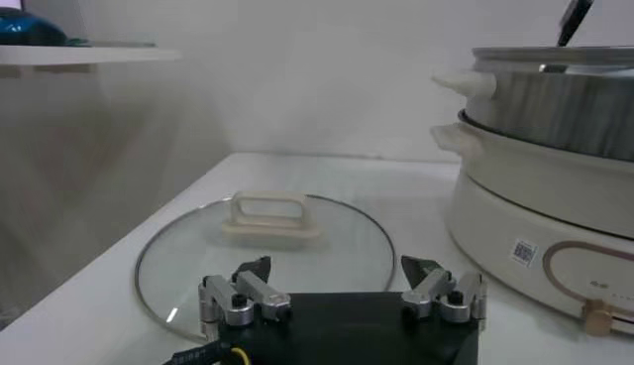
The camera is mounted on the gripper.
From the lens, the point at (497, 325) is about 27.9 cm away.
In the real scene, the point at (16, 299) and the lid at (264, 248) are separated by 111.9 cm, point to point.
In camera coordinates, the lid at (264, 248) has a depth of 37.4 cm.
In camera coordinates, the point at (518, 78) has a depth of 27.3 cm.
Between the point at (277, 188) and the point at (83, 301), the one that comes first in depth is the point at (83, 301).
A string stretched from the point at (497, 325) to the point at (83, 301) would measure 37.1 cm.
